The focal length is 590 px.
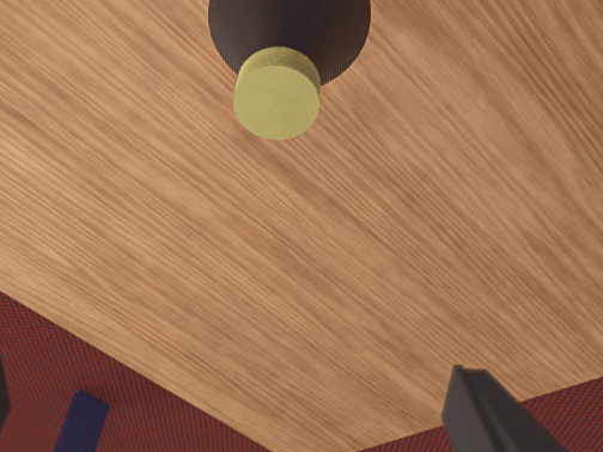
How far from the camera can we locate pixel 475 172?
1.621 feet

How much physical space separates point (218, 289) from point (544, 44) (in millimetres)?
369

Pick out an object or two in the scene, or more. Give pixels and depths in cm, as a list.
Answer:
- bottle (290, 17): 21.5 cm

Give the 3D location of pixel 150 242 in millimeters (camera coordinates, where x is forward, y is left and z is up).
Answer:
(569, 149, -16)

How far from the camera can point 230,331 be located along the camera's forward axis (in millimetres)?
663

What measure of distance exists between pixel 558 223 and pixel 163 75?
0.349 m

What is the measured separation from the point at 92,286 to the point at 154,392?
1749mm

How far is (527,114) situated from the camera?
45.5cm

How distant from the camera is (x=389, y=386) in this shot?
2.357 feet

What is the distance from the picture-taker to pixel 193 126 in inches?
18.58

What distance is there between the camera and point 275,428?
31.84 inches

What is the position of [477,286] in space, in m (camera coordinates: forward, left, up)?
(0.588, -0.165, -0.057)

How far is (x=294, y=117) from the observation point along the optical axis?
0.208 m

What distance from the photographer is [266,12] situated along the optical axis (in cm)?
21.7
